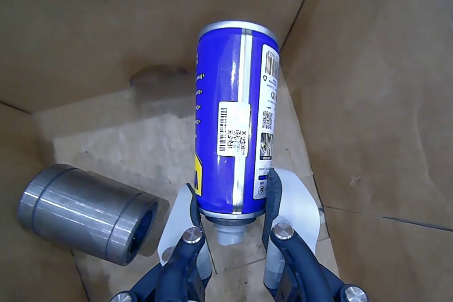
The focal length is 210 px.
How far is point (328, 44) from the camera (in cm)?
12.3
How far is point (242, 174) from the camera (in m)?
0.11
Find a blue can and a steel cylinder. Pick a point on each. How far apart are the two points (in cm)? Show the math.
Blue can: at (237, 65), depth ≈ 9.5 cm
Steel cylinder: at (102, 217), depth ≈ 13.2 cm
Gap in the image plane ≈ 11.3 cm
Depth gap = 13.2 - 9.5 = 3.7 cm
Distance = √(gap in the image plane² + depth gap²) = √(11.3² + 3.7²) = 11.9 cm
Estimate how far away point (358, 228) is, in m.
0.15
